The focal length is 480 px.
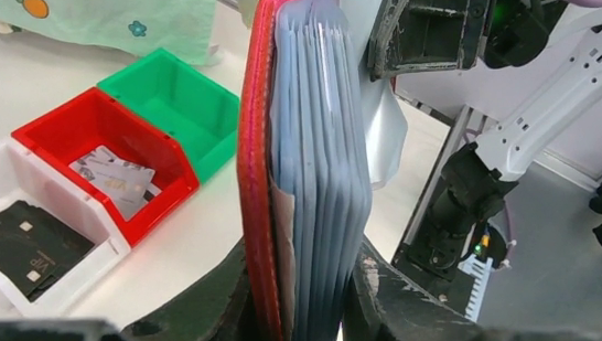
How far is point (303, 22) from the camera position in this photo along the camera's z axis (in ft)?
0.339

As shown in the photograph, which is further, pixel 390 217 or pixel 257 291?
pixel 390 217

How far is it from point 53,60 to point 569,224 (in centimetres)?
86.3

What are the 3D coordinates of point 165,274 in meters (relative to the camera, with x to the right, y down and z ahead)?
(-0.156, 0.120, 0.553)

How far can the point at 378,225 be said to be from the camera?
681 millimetres

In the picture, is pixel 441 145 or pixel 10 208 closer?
pixel 10 208

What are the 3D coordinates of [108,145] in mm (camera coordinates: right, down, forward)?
(-257, -34, 642)

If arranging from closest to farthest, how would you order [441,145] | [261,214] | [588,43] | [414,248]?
1. [261,214]
2. [588,43]
3. [414,248]
4. [441,145]

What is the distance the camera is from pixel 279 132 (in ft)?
0.288

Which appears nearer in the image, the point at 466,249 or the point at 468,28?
the point at 468,28

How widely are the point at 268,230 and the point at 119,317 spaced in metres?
0.485

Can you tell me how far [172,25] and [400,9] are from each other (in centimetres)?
55.7

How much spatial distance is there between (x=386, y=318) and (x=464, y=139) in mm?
830

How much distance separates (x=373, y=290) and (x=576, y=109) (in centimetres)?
52.6

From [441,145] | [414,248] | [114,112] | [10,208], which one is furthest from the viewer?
[441,145]

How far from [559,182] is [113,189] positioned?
74.5cm

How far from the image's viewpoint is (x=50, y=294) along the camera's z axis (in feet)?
1.535

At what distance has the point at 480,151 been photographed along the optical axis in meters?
0.596

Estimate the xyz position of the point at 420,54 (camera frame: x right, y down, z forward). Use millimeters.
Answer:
(52, -50, 204)

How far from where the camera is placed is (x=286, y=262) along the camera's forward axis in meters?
0.088

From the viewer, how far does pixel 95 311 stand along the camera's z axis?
1.662 ft

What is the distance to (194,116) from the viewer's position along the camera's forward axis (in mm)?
710

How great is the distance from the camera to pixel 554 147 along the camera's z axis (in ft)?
2.870
